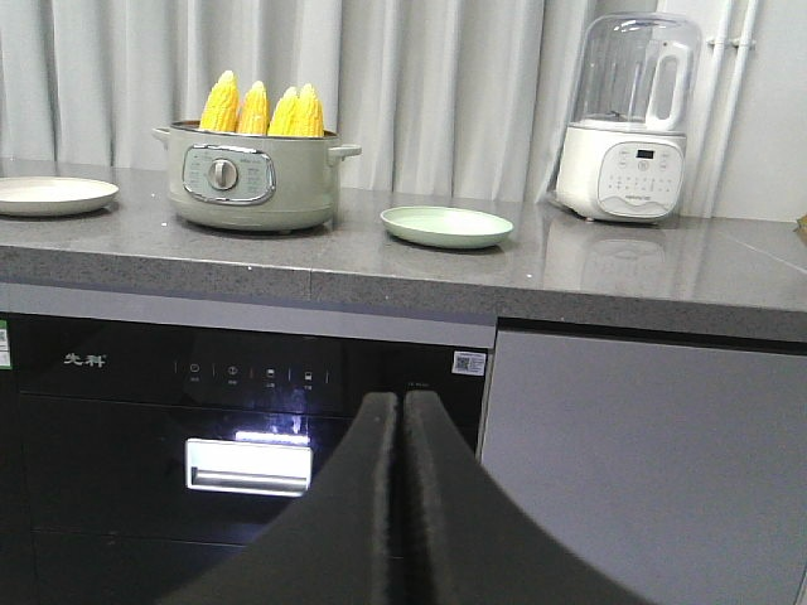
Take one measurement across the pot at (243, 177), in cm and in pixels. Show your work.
Actual size ≈ 23.2 cm
Opposite edges: (168, 171), (338, 185)
Size in the image = √((338 - 168)² + (185 - 171)²) = 171 px
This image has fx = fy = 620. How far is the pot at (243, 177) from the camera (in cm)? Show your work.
Depth = focal length × actual size / size in the image = 620 × 23.2 / 171 = 84.1 cm
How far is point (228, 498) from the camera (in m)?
0.843
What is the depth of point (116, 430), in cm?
81.4
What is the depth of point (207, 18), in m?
1.256
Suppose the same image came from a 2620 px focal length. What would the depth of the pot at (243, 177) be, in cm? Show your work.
Depth = focal length × actual size / size in the image = 2620 × 23.2 / 171 = 355.5 cm
